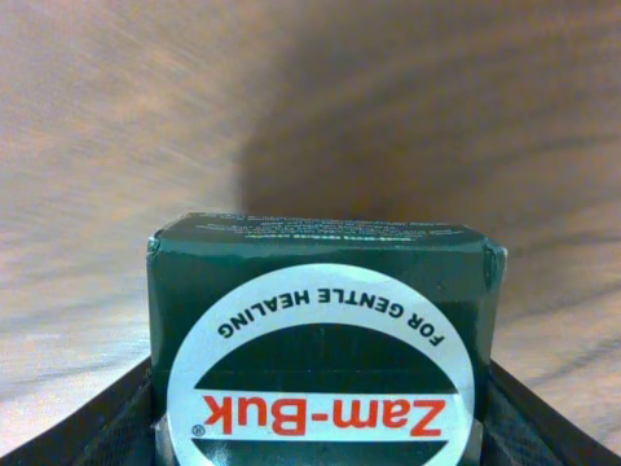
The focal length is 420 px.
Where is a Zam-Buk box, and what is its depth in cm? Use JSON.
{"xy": [322, 316], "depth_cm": 6.9}
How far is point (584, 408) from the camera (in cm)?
11.2
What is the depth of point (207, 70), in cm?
10.9
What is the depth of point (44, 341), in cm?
12.6
